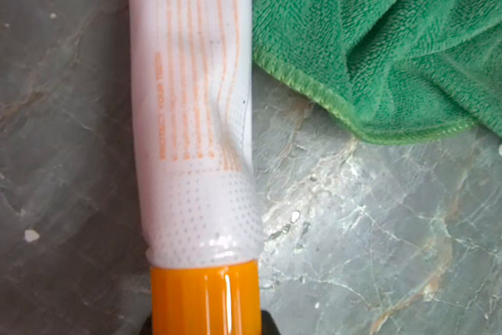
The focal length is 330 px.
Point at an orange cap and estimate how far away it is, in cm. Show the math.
Location: (205, 302)
Edge pixels: (152, 317), (260, 310)
Apparent size = √((260 − 152)² + (317 − 310)²) = 108 px
True size ≈ 2.6 cm
Distance from the camera = focal length × true size ÷ apparent size = 330 × 2.6 ÷ 108 = 7.9 cm
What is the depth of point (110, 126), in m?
0.117
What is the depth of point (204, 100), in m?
0.091
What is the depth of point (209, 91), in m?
0.092
